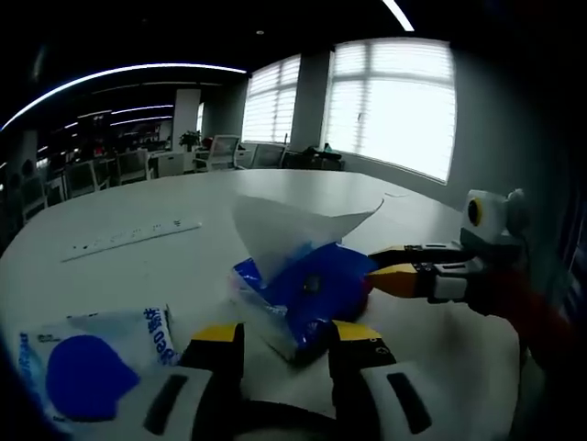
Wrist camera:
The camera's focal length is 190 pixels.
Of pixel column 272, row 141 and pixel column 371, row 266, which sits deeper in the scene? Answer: Pixel column 272, row 141.
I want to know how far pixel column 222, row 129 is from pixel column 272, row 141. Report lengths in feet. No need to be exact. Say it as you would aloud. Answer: Seven feet.
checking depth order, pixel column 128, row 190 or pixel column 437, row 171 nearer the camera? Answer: Pixel column 128, row 190.
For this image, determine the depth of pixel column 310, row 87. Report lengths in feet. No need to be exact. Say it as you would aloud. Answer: Eight feet.
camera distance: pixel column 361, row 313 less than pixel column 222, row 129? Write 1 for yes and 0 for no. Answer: 1
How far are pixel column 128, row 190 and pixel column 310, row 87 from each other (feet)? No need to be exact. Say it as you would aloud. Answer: Nine feet.
